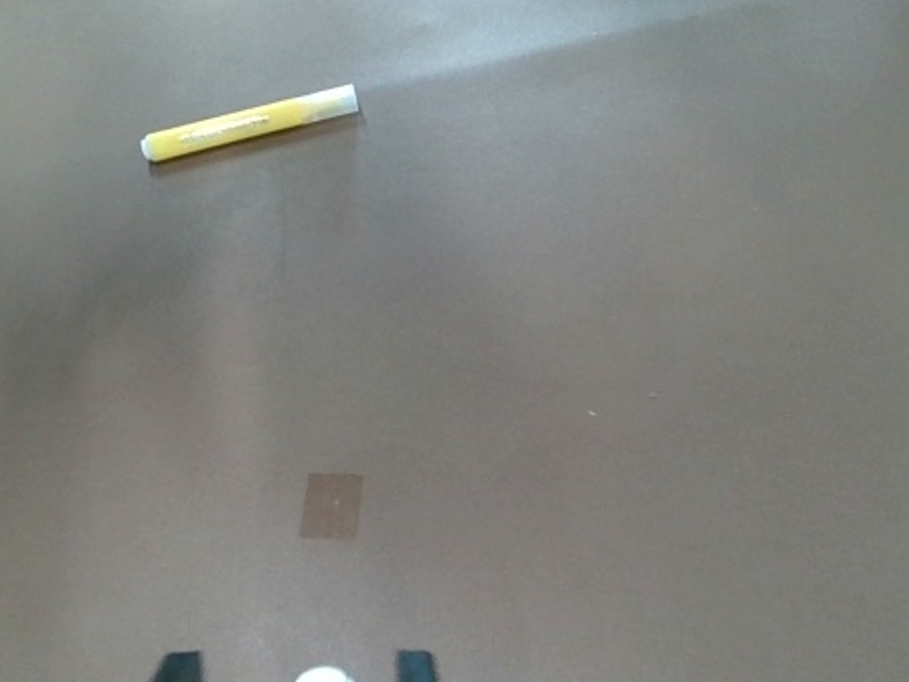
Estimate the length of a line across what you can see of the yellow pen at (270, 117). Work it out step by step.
Real span ~ 13.4 cm
Edge pixels: (142, 150), (356, 96)
Span in the image = sqrt((356 - 142)**2 + (150 - 96)**2) = 221 px
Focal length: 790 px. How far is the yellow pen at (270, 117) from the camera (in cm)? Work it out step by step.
Distance from the camera = focal length * real span / span in the image = 790 * 13.4 / 221 = 47.9 cm
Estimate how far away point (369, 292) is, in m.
0.392
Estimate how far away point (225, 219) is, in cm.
44.2
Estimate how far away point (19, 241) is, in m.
0.462
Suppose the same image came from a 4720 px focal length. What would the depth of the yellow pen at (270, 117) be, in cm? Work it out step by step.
Distance from the camera = focal length * real span / span in the image = 4720 * 13.4 / 221 = 286.2 cm
